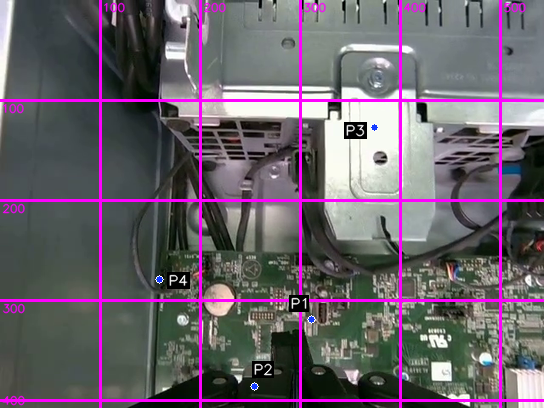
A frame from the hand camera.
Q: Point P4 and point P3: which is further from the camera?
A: Point P4
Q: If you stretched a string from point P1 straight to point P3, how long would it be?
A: 131 millimeters
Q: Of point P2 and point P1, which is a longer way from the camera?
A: Point P1
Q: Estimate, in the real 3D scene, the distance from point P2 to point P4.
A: 138 millimeters
